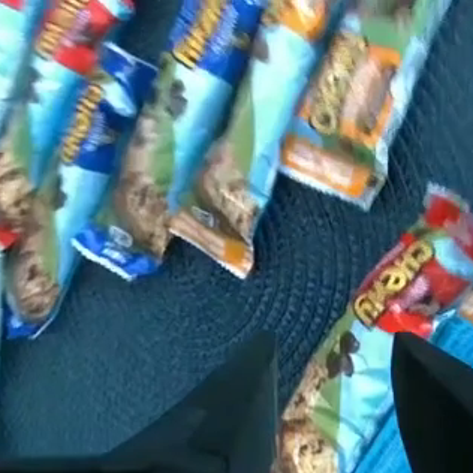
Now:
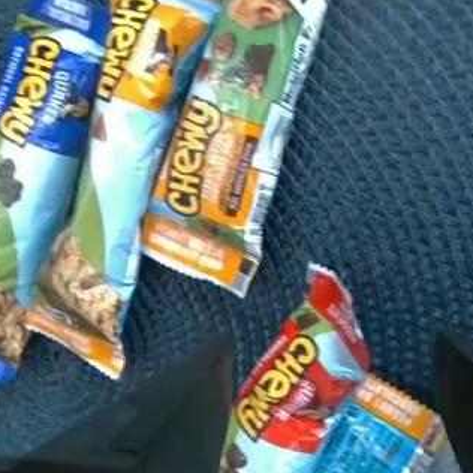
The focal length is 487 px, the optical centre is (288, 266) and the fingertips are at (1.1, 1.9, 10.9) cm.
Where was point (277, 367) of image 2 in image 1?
[396, 265]
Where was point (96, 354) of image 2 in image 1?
[229, 256]
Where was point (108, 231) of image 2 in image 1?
[257, 141]
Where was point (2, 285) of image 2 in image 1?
[159, 187]
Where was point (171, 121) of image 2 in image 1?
[317, 54]
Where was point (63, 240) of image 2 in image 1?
[218, 148]
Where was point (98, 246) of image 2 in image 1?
[247, 154]
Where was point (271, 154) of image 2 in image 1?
[405, 85]
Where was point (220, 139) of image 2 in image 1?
[363, 65]
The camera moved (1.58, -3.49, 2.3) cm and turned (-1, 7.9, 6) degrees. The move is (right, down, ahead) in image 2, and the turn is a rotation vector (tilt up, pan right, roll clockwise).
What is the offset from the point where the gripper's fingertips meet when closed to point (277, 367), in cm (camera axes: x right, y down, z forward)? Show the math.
Match in image 1: (396, 265)
Lens distortion: small
With the camera's turn undone = (396, 265) rotated by (1, -7.9, -6) degrees = (326, 249)
Disparity in y = 249 - 367 = -118 px
Pixels from centre = 249 - 266 = -17 px
Depth = (focal length * move down - pixels from centre * move ahead) / disparity = (487 * (-3.49) - (-17) * 2.3) / (-118) = (-1699.63 - (-39.1)) / (-118) = -1660.53 / (-118) = 14.1 cm
Right of the camera = (x - centre x) * depth / focal length = (277 - 288) * 14.1 / 487 = -0.3 cm
Down from the camera = (y - centre y) * depth / focal length = (367 - 266) * 14.1 / 487 = 2.9 cm
From the fingertips = (right, down, depth) - fingertips = (-0.3, 2.9, 14.1) - (1.1, 1.9, 10.9) = (-1.4, 1.0, 3.2) cm
Between the fingers? no
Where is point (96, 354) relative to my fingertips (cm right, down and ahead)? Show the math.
Match in image 1: (229, 256)
Lens distortion: small
With the camera's turn undone = (229, 256) rotated by (1, -7.9, -6) degrees = (158, 257)
Disparity in y = 257 - 354 = -97 px
Pixels from centre = 257 - 266 = -9 px
Depth = (focal length * move down - pixels from centre * move ahead) / disparity = (487 * (-3.49) - (-9) * 2.3) / (-97) = (-1699.63 - (-20.7)) / (-97) = -1678.93 / (-97) = 17.3 cm
Right of the camera = (x - centre x) * depth / focal length = (96 - 288) * 17.3 / 487 = -6.8 cm
Down from the camera = (y - centre y) * depth / focal length = (354 - 266) * 17.3 / 487 = 3.1 cm
From the fingertips = (right, down, depth) - fingertips = (-6.8, 3.1, 17.3) - (1.1, 1.9, 10.9) = (-7.9, 1.2, 6.4) cm
Between the fingers? no
